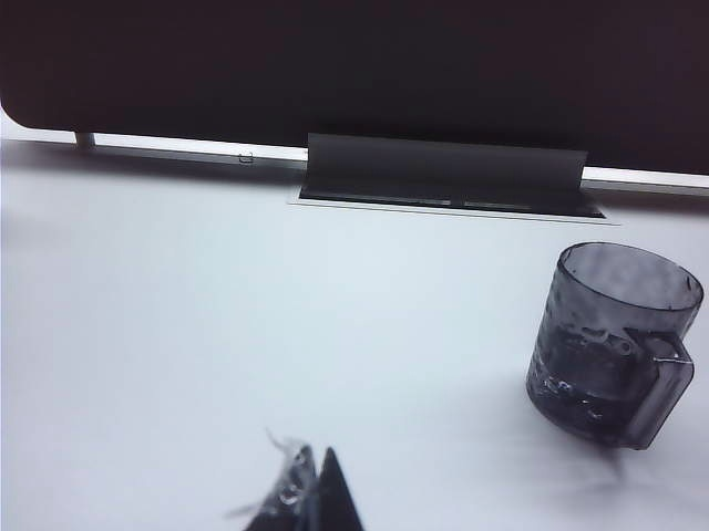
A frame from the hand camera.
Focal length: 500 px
how far away is the cup from the camera in this shot
Answer in cm. Round it. Spell it out.
=> twenty-seven centimetres
How far off is point (599, 58) from whoever took this picture (cm)? Round it. Spell it out.
=> sixty centimetres
